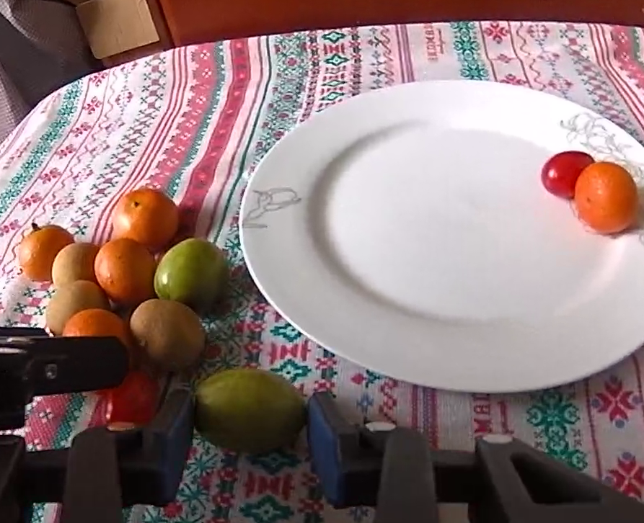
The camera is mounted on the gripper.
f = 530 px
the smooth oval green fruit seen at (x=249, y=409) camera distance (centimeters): 13.9
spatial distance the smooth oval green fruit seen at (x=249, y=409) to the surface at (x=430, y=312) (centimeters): 8.7
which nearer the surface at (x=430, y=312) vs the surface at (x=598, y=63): surface at (x=430, y=312)
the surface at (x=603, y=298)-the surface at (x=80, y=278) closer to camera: surface at (x=603, y=298)
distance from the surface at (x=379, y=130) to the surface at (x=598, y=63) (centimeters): 18.8
